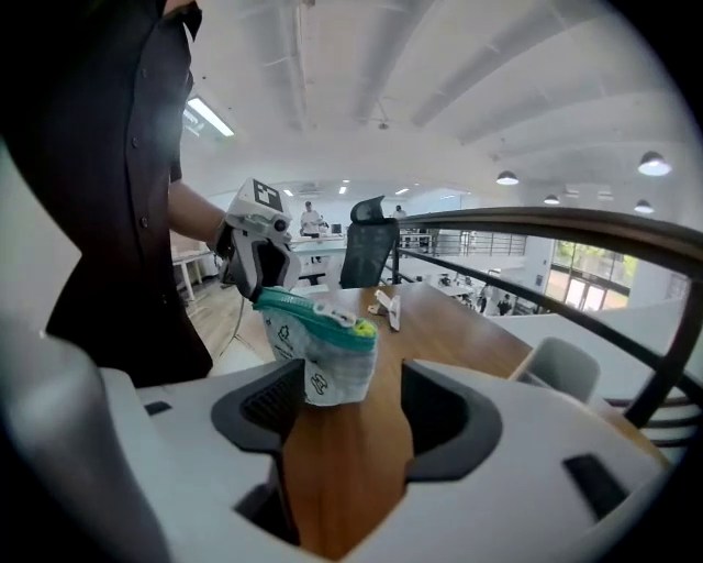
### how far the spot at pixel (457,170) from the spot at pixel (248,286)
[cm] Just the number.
574.0

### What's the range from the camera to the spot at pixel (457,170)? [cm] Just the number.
380.2

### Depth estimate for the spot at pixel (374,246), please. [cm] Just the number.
103.3

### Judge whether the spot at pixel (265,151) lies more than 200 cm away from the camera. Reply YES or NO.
YES

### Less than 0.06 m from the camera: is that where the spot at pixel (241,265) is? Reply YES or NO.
NO

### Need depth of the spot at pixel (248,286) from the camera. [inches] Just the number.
5.7

